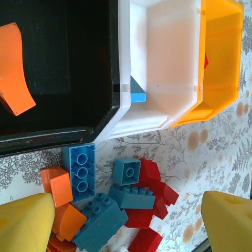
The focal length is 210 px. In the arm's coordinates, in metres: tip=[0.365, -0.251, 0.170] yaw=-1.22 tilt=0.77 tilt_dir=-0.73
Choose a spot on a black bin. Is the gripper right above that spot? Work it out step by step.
Black bin: at (39, 132)
Where the gripper would land: (41, 154)
Gap right in the picture ≈ -0.004 m
Gap up in the picture ≈ 0.022 m
Picture right, in the arm's axes = (cos(yaw), sin(yaw)) = (cos(-1.22), sin(-1.22)) = (0.344, -0.939)
Picture up, in the arm's axes = (-sin(yaw), cos(yaw)) = (0.939, 0.344)
Move = gap right × picture right + gap up × picture up = -0.004 × (0.344, -0.939) + 0.022 × (0.939, 0.344) = (0.019, 0.011) m
Target = tip + move = (0.365, -0.251) + (0.019, 0.011) = (0.384, -0.240) m
Length of the move = √(0.019² + 0.011²) = 0.022 m
Lined up (within 0.02 m)? 0.022 ≥ 0.02, so no
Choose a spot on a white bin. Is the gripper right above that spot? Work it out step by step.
White bin: at (164, 63)
Where the gripper would land: (41, 154)
Gap right in the picture ≈ 0.164 m
Gap up in the picture ≈ 0.096 m
Picture right, in the arm's axes = (cos(yaw), sin(yaw)) = (cos(-1.22), sin(-1.22)) = (0.344, -0.939)
Picture up, in the arm's axes = (-sin(yaw), cos(yaw)) = (0.939, 0.344)
Move = gap right × picture right + gap up × picture up = 0.164 × (0.344, -0.939) + 0.096 × (0.939, 0.344) = (0.147, -0.121) m
Target = tip + move = (0.365, -0.251) + (0.147, -0.121) = (0.512, -0.372) m
Length of the move = √(0.147² + (-0.121)²) = 0.190 m
Lined up (within 0.02 m)? 0.190 ≥ 0.02, so no
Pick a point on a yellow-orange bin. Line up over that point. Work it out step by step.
Yellow-orange bin: at (222, 52)
Where the gripper would land: (41, 154)
Gap right in the picture ≈ 0.283 m
Gap up in the picture ≈ 0.122 m
Picture right, in the arm's axes = (cos(yaw), sin(yaw)) = (cos(-1.22), sin(-1.22)) = (0.344, -0.939)
Picture up, in the arm's axes = (-sin(yaw), cos(yaw)) = (0.939, 0.344)
Move = gap right × picture right + gap up × picture up = 0.283 × (0.344, -0.939) + 0.122 × (0.939, 0.344) = (0.212, -0.224) m
Target = tip + move = (0.365, -0.251) + (0.212, -0.224) = (0.577, -0.475) m
Length of the move = √(0.212² + (-0.224)²) = 0.308 m
Lined up to begin with (within 0.02 m)? 0.308 ≥ 0.02, so no
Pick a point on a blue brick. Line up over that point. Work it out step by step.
Blue brick: at (138, 94)
Where the gripper would land: (41, 154)
Gap right in the picture ≈ 0.102 m
Gap up in the picture ≈ 0.053 m
Picture right, in the arm's axes = (cos(yaw), sin(yaw)) = (cos(-1.22), sin(-1.22)) = (0.344, -0.939)
Picture up, in the arm's axes = (-sin(yaw), cos(yaw)) = (0.939, 0.344)
Move = gap right × picture right + gap up × picture up = 0.102 × (0.344, -0.939) + 0.053 × (0.939, 0.344) = (0.085, -0.078) m
Target = tip + move = (0.365, -0.251) + (0.085, -0.078) = (0.450, -0.329) m
Length of the move = √(0.085² + (-0.078)²) = 0.115 m
Lined up to begin with (within 0.02 m)? 0.115 ≥ 0.02, so no
